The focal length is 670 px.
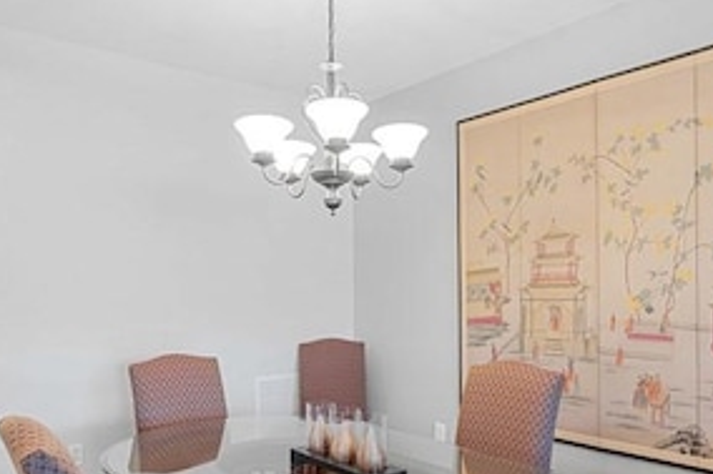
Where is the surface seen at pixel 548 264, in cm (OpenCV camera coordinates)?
(98, 16, 344)

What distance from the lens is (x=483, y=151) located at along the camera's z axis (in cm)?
384

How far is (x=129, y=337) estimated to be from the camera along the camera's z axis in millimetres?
3682

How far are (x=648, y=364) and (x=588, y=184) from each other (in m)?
0.90

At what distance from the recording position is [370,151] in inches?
98.2

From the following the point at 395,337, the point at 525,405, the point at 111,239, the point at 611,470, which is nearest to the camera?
the point at 525,405

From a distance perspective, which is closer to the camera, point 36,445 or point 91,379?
point 36,445

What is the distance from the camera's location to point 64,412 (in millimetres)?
3418

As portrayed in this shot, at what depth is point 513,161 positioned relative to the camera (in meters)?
3.66

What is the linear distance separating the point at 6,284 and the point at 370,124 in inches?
99.5

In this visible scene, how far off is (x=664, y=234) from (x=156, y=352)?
2.71 metres

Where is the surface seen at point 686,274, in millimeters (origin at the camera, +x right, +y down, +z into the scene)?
(1397, 172, 2845)

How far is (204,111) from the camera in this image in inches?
162

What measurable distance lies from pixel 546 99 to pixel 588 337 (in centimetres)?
123

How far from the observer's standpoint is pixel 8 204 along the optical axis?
3357 millimetres

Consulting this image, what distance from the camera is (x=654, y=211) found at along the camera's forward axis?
2.99m

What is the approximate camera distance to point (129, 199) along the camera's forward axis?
3769 mm

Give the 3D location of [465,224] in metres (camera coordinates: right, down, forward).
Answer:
(0.64, -0.06, 3.93)

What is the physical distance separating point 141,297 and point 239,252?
0.69 meters

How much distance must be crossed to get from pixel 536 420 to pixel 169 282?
2.28 metres

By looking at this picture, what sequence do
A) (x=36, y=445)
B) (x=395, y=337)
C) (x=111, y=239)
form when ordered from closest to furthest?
(x=36, y=445)
(x=111, y=239)
(x=395, y=337)

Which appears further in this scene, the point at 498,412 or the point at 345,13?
the point at 345,13
